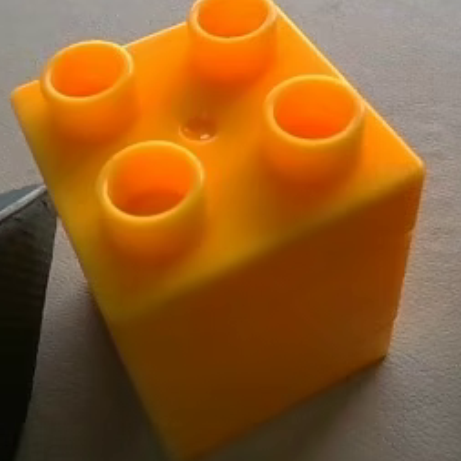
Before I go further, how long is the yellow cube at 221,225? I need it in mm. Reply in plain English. About 49 mm, I think.
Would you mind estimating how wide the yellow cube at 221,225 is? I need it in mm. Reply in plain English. 34 mm
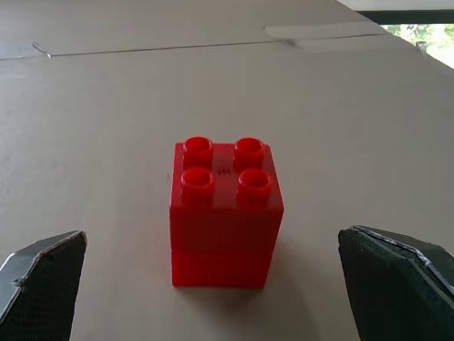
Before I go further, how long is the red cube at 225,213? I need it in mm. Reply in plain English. About 49 mm, I think.
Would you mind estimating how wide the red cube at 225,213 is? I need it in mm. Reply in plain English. 32 mm
